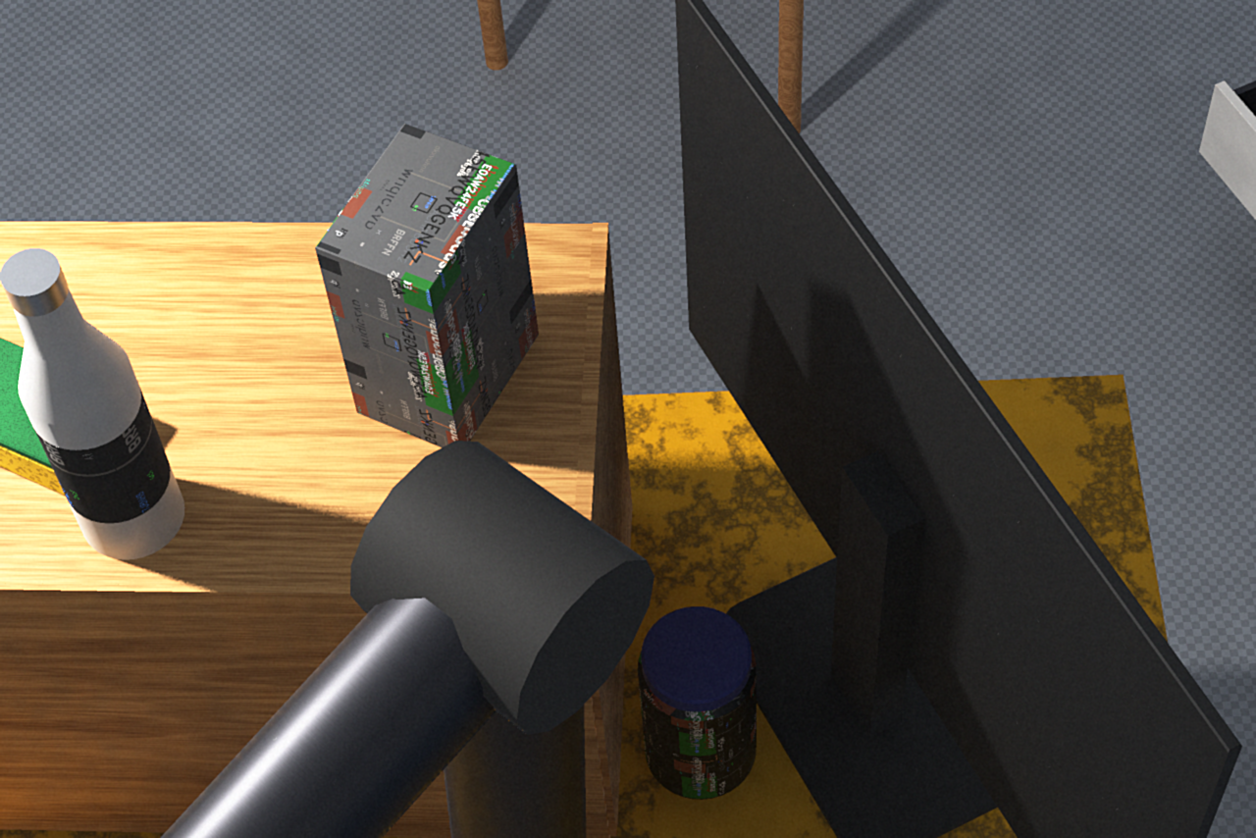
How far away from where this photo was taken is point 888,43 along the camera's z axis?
114.27 inches

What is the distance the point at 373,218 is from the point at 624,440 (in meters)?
0.417

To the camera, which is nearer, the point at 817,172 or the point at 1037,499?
the point at 1037,499

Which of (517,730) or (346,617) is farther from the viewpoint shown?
(346,617)

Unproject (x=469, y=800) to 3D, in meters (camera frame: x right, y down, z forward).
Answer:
(-0.082, 0.196, 1.205)

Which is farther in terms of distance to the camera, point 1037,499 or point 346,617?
point 346,617

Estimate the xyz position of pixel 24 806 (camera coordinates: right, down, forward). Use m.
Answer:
(-0.408, 0.261, 1.579)

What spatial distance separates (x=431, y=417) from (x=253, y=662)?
0.619 ft

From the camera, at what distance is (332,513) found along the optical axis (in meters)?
1.347

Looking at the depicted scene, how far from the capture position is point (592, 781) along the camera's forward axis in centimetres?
151.0

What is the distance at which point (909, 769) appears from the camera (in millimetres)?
1597

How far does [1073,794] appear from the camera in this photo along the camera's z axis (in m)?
1.351

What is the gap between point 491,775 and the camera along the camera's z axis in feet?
3.845

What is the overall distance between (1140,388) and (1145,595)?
959 mm

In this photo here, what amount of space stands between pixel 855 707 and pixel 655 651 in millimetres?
185

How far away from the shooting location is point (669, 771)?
1.573m

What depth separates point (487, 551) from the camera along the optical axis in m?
1.056
